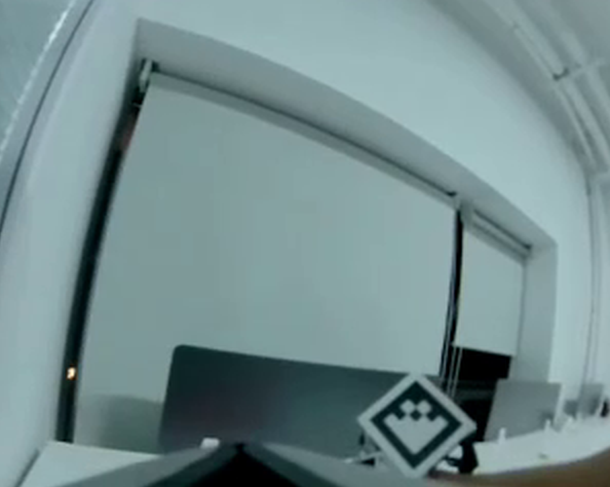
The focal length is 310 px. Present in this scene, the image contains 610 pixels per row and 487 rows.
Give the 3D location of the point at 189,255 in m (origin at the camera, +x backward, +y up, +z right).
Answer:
(-0.827, -0.030, -0.319)

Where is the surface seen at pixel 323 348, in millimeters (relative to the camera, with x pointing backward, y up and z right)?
(-1005, -344, 70)

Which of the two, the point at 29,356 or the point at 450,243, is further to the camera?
the point at 450,243

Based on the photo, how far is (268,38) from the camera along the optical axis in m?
0.91

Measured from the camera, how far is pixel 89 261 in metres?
0.73

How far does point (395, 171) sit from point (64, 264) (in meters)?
1.24

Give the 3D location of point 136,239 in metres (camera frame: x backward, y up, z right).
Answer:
(-0.756, 0.021, -0.450)

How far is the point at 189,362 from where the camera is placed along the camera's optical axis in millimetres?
568

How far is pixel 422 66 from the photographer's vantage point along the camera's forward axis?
1.31 metres

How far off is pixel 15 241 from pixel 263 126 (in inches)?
34.04

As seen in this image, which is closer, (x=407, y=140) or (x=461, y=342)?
(x=407, y=140)

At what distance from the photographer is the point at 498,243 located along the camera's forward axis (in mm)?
1761

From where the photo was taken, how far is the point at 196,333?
31.34 inches

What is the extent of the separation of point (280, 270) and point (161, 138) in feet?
1.78

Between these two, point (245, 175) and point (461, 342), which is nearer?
point (245, 175)

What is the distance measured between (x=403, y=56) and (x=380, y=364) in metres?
1.23

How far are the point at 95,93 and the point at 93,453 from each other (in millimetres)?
750

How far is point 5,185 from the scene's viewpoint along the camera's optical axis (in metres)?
0.28

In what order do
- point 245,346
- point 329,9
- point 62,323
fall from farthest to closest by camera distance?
point 329,9 > point 245,346 > point 62,323

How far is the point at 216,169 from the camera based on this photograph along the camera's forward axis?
919 mm

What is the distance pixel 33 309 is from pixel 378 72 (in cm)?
129.0

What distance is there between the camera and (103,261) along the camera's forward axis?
69.8 cm

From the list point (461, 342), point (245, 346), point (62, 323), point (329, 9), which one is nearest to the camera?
point (62, 323)
